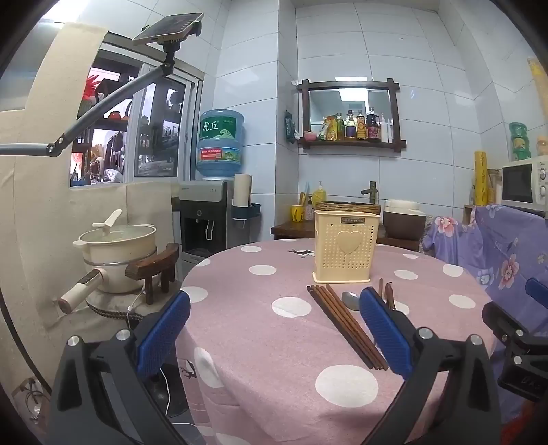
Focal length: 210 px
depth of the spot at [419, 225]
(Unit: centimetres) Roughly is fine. 84
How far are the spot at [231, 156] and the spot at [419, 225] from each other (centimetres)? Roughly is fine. 104
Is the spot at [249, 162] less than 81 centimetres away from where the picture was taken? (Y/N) N.
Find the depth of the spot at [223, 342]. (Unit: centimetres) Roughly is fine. 25
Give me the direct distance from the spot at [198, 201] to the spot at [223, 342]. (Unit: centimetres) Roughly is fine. 93
